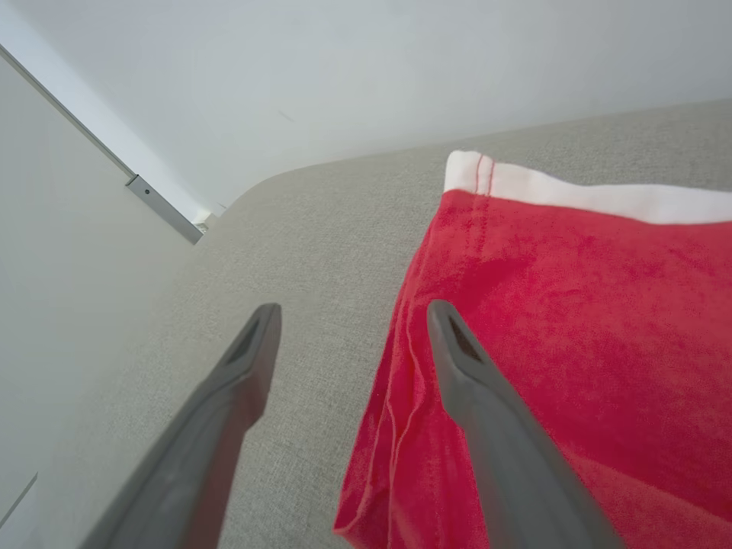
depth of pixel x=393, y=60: 19 inches
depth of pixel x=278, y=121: 27 inches
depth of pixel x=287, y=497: 8 inches
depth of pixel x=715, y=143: 8 inches
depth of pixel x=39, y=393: 31 inches
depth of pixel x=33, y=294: 31 inches
